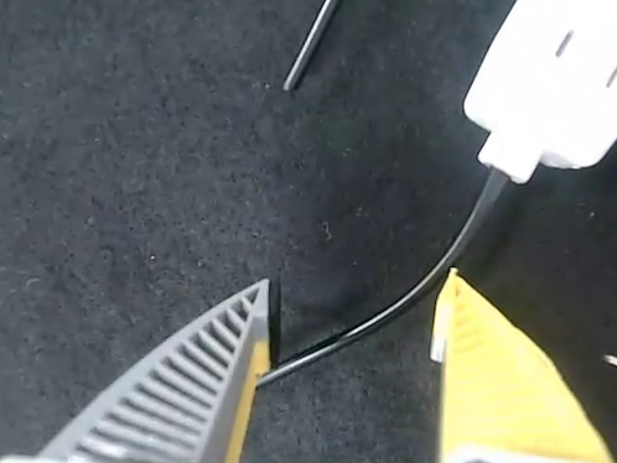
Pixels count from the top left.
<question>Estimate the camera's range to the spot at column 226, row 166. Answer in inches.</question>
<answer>5.5</answer>
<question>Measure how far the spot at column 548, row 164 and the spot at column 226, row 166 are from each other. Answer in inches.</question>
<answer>2.9</answer>
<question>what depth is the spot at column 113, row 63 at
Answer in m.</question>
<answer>0.141</answer>
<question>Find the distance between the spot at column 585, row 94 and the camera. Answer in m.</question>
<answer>0.111</answer>
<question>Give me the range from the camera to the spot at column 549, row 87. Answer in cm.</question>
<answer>11.2</answer>
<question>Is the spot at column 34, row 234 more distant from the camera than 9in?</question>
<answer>Nope</answer>
